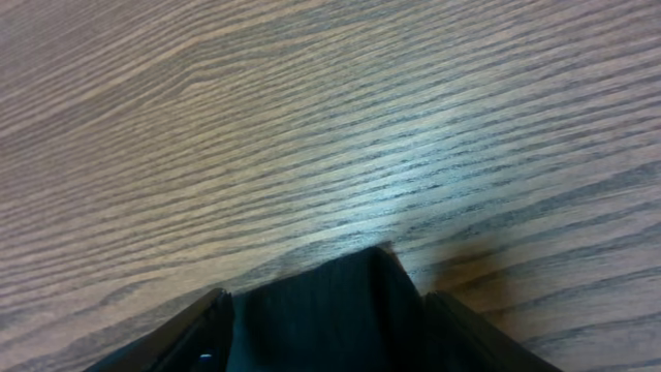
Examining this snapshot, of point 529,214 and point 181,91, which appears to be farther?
point 181,91

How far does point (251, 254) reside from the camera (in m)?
0.13

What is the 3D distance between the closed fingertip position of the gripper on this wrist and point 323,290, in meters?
0.02

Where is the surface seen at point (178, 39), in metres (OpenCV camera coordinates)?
(-0.072, -0.070, 0.161)

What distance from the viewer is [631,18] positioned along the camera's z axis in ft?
0.35

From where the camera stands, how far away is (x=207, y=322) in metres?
0.08

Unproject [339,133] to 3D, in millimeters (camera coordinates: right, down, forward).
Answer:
(5, -20, 129)

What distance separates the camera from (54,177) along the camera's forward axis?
0.17 meters

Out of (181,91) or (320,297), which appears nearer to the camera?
(320,297)

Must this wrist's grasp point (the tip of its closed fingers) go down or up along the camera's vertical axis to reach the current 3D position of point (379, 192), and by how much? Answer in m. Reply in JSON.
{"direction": "up", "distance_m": 0.032}

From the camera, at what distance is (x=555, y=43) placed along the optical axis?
11.2cm

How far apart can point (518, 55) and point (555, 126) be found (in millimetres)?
28

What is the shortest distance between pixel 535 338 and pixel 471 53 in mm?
96

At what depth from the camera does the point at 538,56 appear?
113 millimetres

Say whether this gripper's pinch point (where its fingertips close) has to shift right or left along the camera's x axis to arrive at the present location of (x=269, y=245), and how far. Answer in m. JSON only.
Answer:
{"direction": "left", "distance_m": 0.022}

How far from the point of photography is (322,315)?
11.5 centimetres

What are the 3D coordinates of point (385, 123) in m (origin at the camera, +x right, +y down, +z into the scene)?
(0.022, -0.023, 0.124)

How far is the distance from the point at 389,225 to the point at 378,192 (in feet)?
0.04

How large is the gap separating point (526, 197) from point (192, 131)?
5.26 inches

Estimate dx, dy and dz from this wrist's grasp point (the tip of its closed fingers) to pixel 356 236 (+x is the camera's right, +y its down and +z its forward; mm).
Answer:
(11, -16, 25)

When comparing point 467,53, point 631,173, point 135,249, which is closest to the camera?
point 631,173

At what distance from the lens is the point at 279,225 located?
129 mm

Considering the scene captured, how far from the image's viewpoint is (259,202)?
134 millimetres

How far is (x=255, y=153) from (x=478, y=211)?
0.09 m

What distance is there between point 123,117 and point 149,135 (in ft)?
0.07

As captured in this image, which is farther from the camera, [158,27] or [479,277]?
[158,27]

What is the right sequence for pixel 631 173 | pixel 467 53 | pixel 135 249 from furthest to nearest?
pixel 135 249 > pixel 467 53 > pixel 631 173
